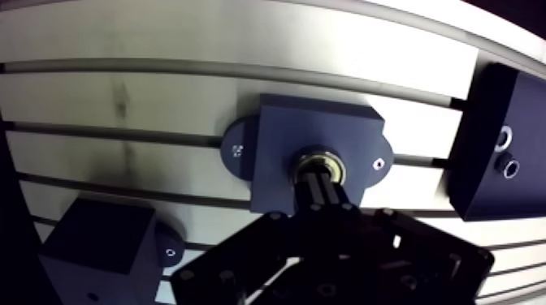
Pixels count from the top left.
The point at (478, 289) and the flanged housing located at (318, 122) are 12.3 centimetres apart.
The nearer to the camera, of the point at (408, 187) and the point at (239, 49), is the point at (239, 49).
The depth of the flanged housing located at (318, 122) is 17.6 centimetres.
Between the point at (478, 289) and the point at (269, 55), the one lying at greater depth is the point at (269, 55).
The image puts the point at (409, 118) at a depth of 20.1 centimetres.
